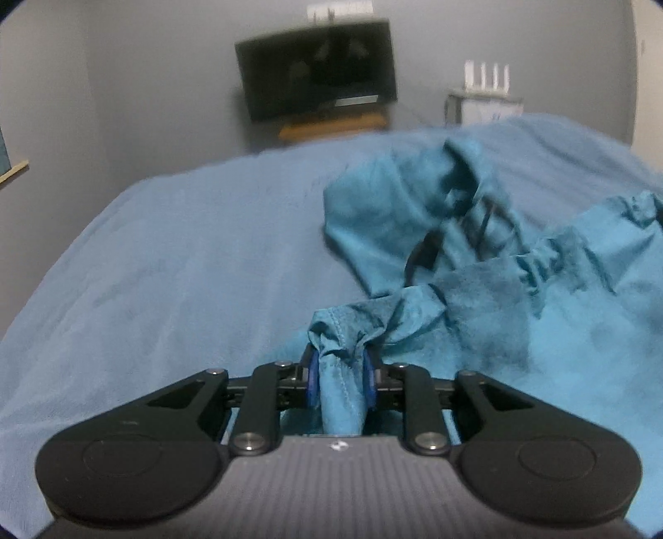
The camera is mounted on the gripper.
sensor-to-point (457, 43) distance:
1332 mm
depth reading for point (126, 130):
1621 mm
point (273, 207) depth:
491 mm
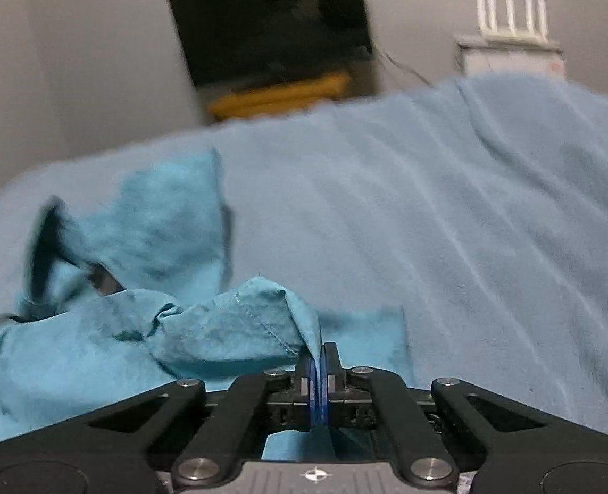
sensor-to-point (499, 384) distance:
217 mm
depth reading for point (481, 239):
334 mm
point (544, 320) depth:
240 mm
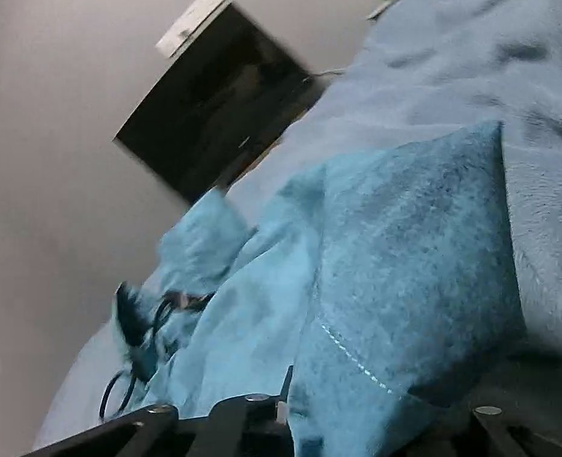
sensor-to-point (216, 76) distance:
1838 mm
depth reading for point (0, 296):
2384 mm
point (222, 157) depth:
1994 mm
